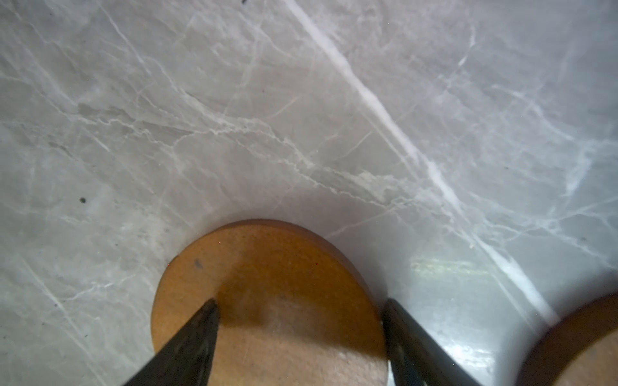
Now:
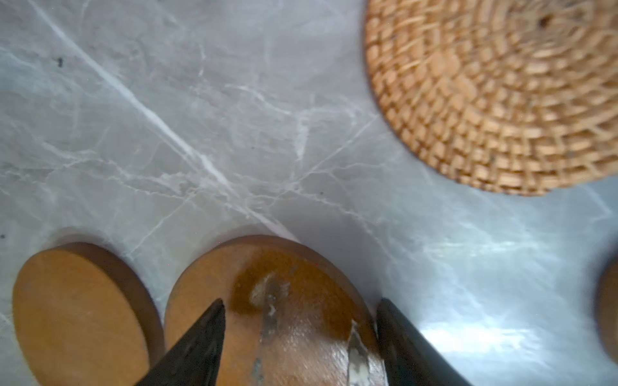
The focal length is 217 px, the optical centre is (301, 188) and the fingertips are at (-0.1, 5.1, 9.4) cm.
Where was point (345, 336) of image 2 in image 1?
out of view
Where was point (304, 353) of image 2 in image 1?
out of view
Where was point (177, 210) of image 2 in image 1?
[371, 220]
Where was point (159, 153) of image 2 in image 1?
[367, 146]
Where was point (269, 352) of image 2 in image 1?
out of view
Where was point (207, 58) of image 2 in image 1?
[477, 45]
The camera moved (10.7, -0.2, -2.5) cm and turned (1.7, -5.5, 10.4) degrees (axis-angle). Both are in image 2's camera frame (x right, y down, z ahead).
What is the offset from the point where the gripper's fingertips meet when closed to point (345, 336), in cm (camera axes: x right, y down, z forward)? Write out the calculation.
Match in image 1: out of view, so can't triangulate
Estimated depth ~ 8.6 cm
Right of the camera ~ 1.8 cm
Down from the camera ~ 5.5 cm
From the fingertips = (right, down, depth) - fingertips = (1.8, 5.5, 8.6) - (-0.1, 5.1, 9.4) = (1.9, 0.4, -0.8) cm
Between the fingers? yes
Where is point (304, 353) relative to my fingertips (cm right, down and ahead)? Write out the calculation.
Match in image 1: out of view, so can't triangulate
Estimated depth ~ 9.0 cm
Right of the camera ~ 0.2 cm
Down from the camera ~ 6.4 cm
From the fingertips = (right, down, depth) - fingertips = (0.2, 6.4, 9.0) - (-0.1, 5.1, 9.4) = (0.3, 1.3, -0.4) cm
Between the fingers? maybe
